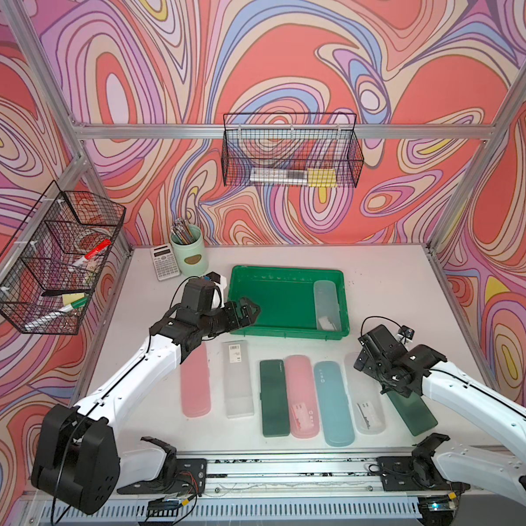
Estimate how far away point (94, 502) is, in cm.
41.4
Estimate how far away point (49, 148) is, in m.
0.84
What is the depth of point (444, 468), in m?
0.62
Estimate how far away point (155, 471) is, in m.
0.62
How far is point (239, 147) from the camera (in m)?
0.98
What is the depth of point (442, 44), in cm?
77.9
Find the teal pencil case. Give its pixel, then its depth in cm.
(336, 420), 82.2 cm
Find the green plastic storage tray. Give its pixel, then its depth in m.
(284, 296), 1.102 m
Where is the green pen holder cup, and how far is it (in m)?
(186, 241), 1.067 m
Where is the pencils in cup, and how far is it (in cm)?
(179, 229), 104.3 cm
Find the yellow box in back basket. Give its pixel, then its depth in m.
(328, 176), 0.929 m
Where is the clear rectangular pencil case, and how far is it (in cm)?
(237, 366), 91.2 cm
